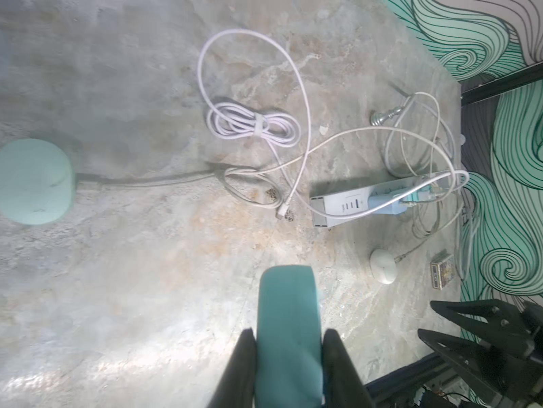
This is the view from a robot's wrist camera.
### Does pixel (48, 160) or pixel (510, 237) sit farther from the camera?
pixel (510, 237)

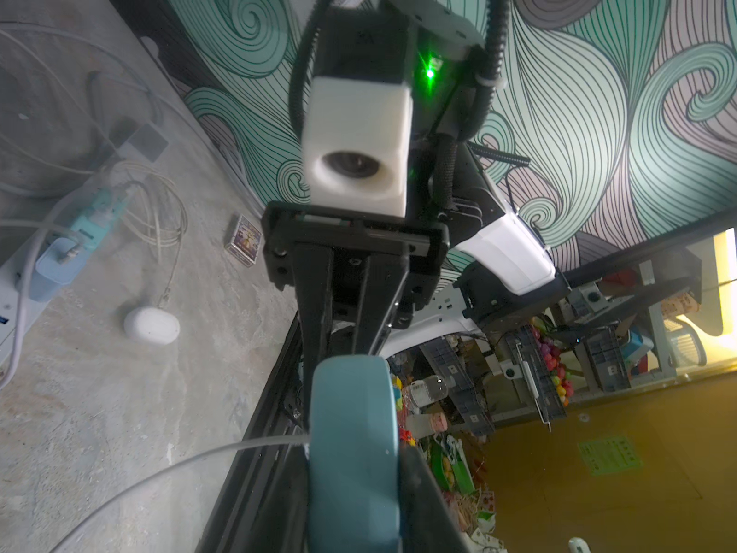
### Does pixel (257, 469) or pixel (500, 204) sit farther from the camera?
pixel (257, 469)

